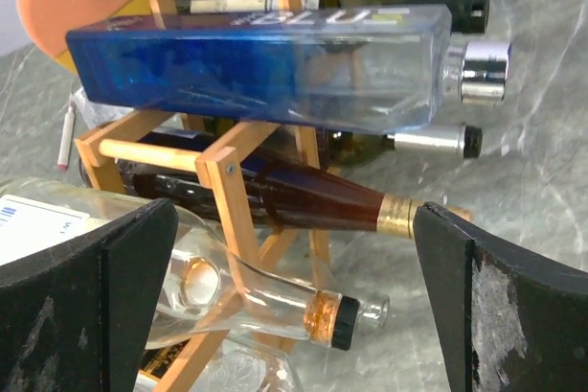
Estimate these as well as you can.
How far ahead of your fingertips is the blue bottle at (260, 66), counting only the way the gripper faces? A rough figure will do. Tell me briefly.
I'd say 5 in.
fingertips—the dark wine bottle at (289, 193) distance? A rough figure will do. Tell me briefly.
The fingertips are 7 in from the dark wine bottle at (289, 193).
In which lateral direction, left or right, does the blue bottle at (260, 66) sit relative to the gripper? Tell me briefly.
Should be left.
